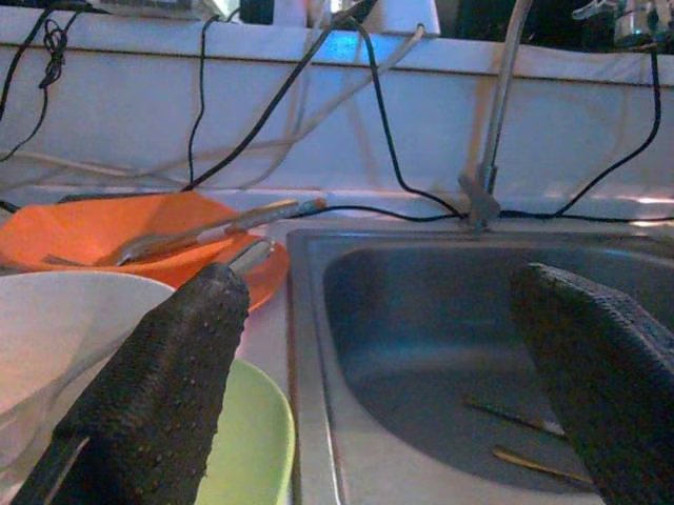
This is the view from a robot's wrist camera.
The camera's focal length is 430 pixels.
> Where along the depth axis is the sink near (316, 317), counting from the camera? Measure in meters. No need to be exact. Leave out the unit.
0.36
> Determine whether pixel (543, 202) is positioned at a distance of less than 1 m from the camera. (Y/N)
Y.
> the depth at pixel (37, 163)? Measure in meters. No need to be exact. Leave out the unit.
0.52
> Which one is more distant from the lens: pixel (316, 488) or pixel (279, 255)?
pixel (279, 255)
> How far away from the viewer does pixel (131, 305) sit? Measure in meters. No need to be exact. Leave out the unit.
0.23
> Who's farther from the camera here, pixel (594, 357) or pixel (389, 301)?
pixel (389, 301)
